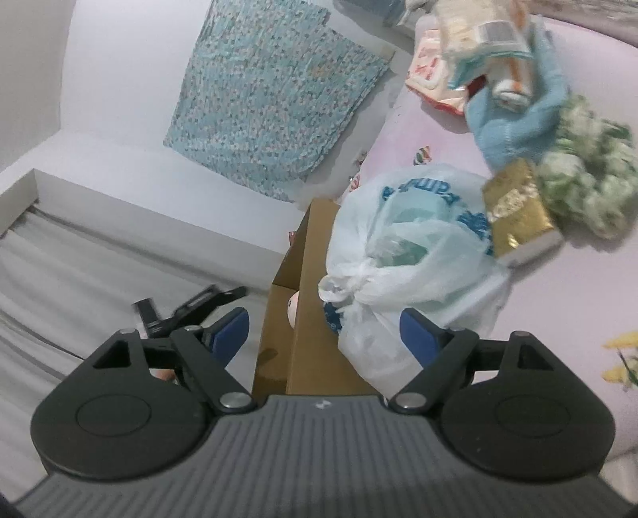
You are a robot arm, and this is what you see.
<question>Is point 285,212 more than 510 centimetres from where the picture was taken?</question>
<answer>no</answer>
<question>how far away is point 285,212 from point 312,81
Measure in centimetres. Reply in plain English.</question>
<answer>About 94 centimetres.</answer>
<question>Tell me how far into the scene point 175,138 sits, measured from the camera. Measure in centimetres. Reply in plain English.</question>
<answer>About 194 centimetres from the camera.</answer>
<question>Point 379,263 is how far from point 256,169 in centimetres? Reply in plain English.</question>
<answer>About 196 centimetres apart.</answer>
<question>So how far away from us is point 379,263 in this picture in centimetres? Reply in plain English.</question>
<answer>28 centimetres or so.</answer>
